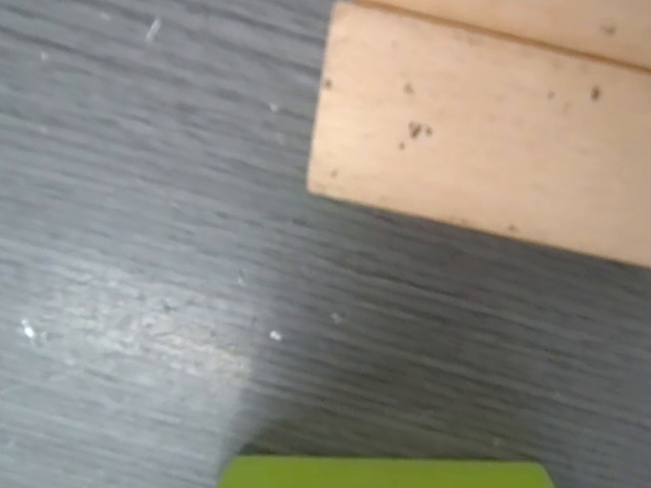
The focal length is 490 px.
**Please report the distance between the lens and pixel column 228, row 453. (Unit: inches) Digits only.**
3.9

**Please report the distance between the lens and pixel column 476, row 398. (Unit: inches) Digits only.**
3.5

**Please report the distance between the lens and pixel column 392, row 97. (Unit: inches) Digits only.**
2.6

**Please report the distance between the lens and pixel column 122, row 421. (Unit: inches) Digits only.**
4.0

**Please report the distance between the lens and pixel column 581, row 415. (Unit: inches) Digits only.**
3.4

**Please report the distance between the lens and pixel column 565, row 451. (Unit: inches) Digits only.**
3.4

